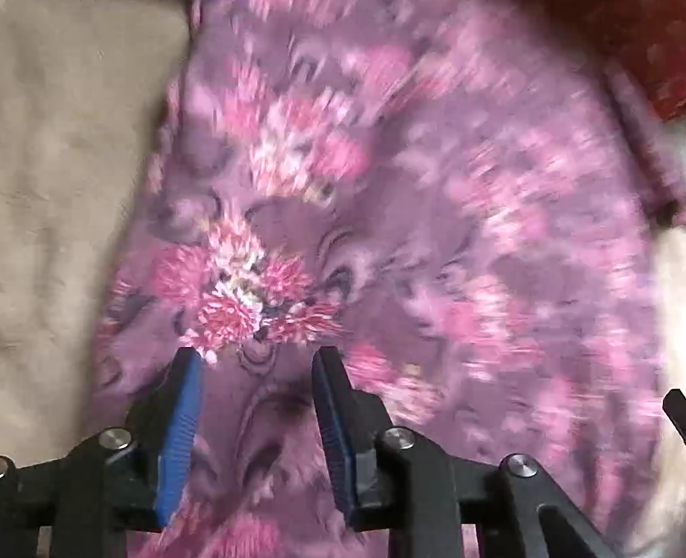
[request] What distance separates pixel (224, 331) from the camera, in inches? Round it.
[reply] Somewhere near 5in.
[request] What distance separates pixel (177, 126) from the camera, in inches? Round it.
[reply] Somewhere near 6in.
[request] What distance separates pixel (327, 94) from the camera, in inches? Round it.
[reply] Somewhere near 7in.
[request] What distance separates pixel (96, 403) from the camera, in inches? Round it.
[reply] Somewhere near 4in.
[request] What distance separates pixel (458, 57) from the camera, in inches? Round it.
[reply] Somewhere near 9in.
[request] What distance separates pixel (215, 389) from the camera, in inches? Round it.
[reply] Somewhere near 5in.
